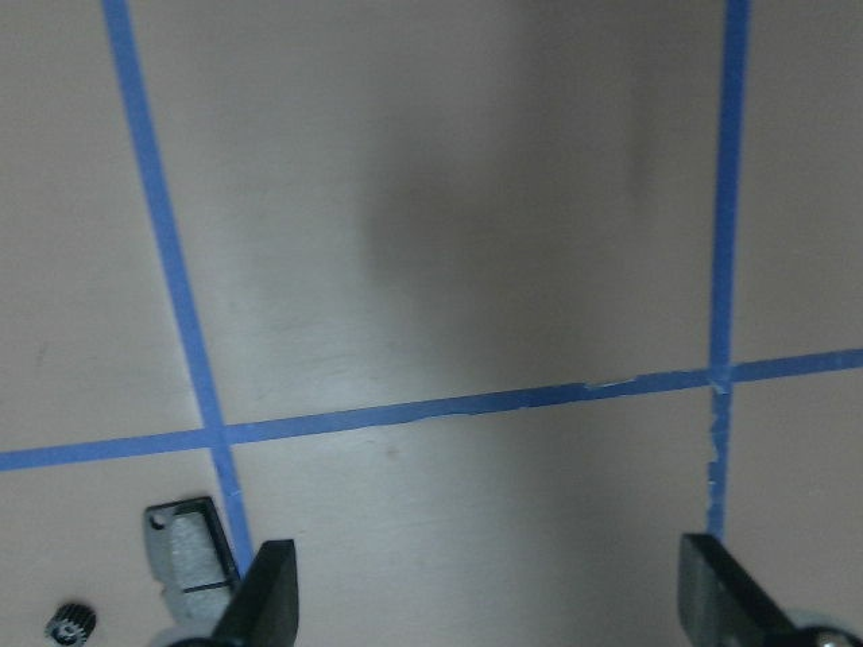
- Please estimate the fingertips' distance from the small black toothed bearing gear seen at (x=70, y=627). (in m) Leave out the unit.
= 0.278
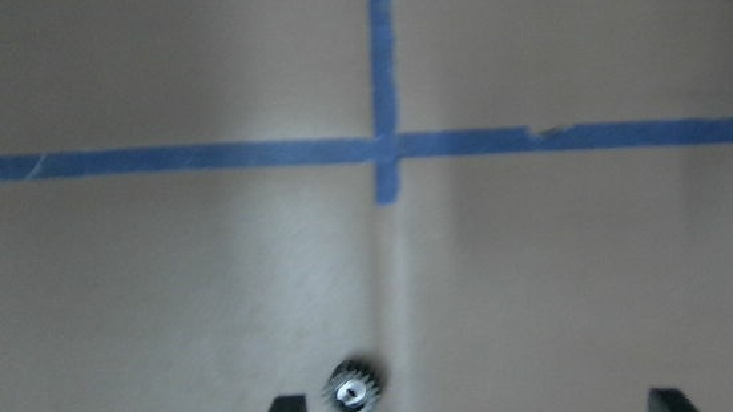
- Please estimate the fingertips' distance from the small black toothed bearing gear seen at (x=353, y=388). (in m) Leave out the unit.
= 0.104
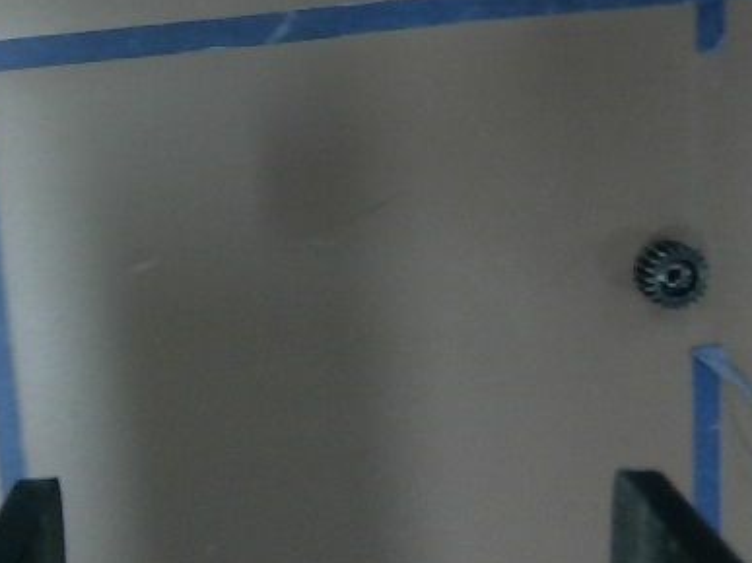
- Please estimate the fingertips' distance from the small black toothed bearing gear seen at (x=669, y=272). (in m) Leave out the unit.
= 0.191
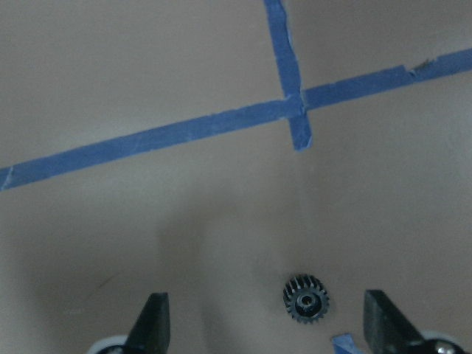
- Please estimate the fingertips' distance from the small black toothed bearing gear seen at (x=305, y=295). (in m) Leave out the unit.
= 0.025
